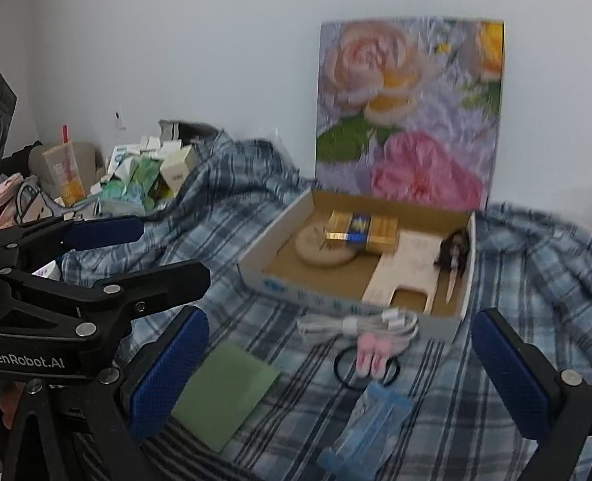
[request] please estimate depth for the blue packet at (370, 429)
[reply] 171 millimeters
[request] What's the distance to the shallow cardboard box at (283, 286) from the camera position?
[reply] 313 millimeters
[request] How far is the spot at (388, 349) from me, looking through this camera?
[reply] 230 millimeters
[request] Distance between the blue plaid cloth at (543, 337) and the blue packet at (370, 429) please
[reply] 196 millimeters
[request] what's the real distance the shallow cardboard box at (283, 286) to the spot at (388, 68)
[reply] 341 millimeters
[request] What depth does the camera see the blue plaid cloth at (543, 337) at?
[reply] 220 millimeters
[request] Please tell me whether the spot at (79, 240) or the spot at (218, 165) is farther from the camera.
[reply] the spot at (218, 165)
[request] Identify whichever of the spot at (392, 389) and the spot at (388, 68) lies farther from the camera.
[reply] the spot at (388, 68)
